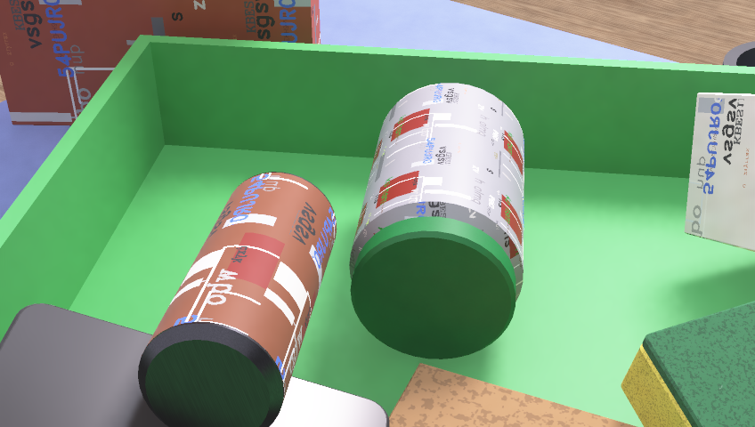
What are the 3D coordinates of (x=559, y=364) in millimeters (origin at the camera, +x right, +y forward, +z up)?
(86, 472, -72)

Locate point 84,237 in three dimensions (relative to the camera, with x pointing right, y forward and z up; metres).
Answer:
(-0.153, 0.519, -0.013)

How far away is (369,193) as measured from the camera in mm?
485

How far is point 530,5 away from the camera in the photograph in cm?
235.7

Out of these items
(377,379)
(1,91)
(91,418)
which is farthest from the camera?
(1,91)

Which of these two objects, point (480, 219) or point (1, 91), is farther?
point (1, 91)

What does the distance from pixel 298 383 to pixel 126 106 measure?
0.236 metres

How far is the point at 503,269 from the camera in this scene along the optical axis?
434 millimetres

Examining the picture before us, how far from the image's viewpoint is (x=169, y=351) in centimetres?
34.5

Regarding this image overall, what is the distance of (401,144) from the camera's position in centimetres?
49.5

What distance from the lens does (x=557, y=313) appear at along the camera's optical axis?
0.502 metres

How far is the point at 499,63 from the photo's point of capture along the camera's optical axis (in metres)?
0.577

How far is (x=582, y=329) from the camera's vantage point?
49.2 centimetres

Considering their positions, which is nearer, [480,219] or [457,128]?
[480,219]

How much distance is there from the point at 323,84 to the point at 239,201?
0.184 m

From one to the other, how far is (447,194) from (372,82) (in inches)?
6.60

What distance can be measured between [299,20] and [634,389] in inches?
12.68

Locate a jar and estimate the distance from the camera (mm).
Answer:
(442,224), 432 mm
